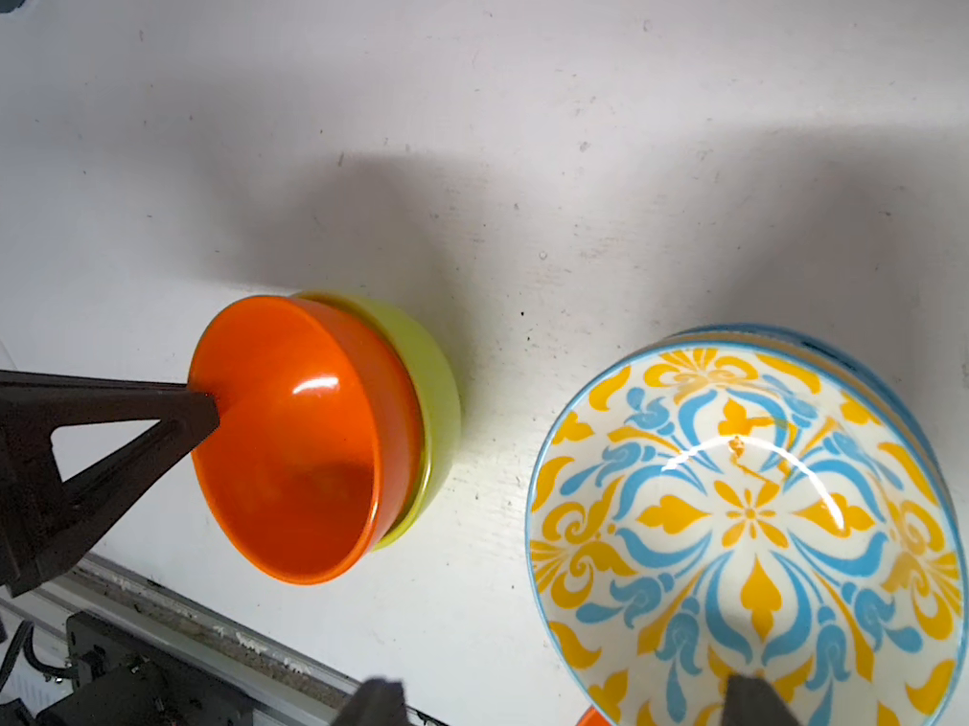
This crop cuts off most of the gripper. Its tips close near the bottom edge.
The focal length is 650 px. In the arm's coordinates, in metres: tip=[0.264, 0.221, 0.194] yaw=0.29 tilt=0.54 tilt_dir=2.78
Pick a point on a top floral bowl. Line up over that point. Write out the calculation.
Top floral bowl: pixel (741, 513)
Spot straight below the gripper: (740, 452)
Error right in the image ≈ 0.001 m
Error up in the image ≈ -0.019 m
Image right, in the arm's axes = (cos(yaw), sin(yaw)) = (cos(0.29), sin(0.29)) = (0.958, 0.286)
Image up, in the arm's axes = (-sin(yaw), cos(yaw)) = (-0.286, 0.958)
Move = error right × image right + error up × image up = 0.001 × (0.958, 0.286) + (-0.019) × (-0.286, 0.958) = (0.006, -0.018) m
Target = tip + move = (0.264, 0.221) + (0.006, -0.018) = (0.270, 0.203) m
Distance to move = √(0.006² + (-0.018)²) = 0.019 m
Lined up to begin with (within 0.02 m)? 0.019 < 0.02, so yes
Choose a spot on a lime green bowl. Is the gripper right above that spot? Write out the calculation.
Lime green bowl: pixel (427, 366)
Spot straight below the gripper: (740, 452)
Error right in the image ≈ -0.134 m
Error up in the image ≈ 0.016 m
Image right, in the arm's axes = (cos(yaw), sin(yaw)) = (cos(0.29), sin(0.29)) = (0.958, 0.286)
Image up, in the arm's axes = (-sin(yaw), cos(yaw)) = (-0.286, 0.958)
Move = error right × image right + error up × image up = -0.134 × (0.958, 0.286) + 0.016 × (-0.286, 0.958) = (-0.133, -0.023) m
Target = tip + move = (0.264, 0.221) + (-0.133, -0.023) = (0.131, 0.198) m
Distance to move = √((-0.133)² + (-0.023)²) = 0.135 m
Lined up (within 0.02 m)? 0.135 ≥ 0.02, so no
